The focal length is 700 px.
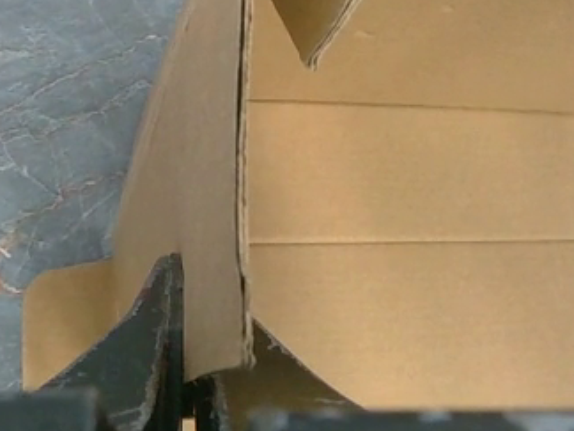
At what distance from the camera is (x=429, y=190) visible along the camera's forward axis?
30.0 cm

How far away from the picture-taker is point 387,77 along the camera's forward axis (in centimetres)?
27.2

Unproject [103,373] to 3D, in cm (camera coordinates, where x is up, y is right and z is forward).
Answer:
(-2.0, -2.3, 8.6)

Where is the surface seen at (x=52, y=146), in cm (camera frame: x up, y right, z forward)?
(2.5, -8.6, 24.6)

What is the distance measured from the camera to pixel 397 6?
223 mm

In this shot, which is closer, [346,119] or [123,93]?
[123,93]

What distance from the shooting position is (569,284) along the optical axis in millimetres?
316

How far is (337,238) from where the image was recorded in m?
0.28

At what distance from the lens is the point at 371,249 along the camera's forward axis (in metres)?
0.29

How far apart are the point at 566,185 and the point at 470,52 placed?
0.10 metres

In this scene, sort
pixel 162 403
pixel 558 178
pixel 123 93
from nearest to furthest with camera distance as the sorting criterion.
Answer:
1. pixel 162 403
2. pixel 123 93
3. pixel 558 178

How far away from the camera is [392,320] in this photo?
28.5 centimetres

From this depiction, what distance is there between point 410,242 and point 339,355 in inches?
2.20

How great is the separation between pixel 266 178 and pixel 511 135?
0.12m

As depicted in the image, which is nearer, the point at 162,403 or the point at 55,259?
the point at 162,403

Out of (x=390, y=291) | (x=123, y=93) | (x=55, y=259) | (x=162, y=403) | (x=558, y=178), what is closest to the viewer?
(x=162, y=403)

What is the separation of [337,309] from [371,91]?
3.45 inches

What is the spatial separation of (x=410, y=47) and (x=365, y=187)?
6.3 centimetres

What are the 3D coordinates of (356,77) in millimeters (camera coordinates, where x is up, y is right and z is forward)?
(53, 26, 269)

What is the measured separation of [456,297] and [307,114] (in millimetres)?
97

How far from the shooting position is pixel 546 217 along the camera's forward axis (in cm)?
31.7

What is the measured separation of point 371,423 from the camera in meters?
0.04

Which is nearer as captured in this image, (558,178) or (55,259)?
(55,259)
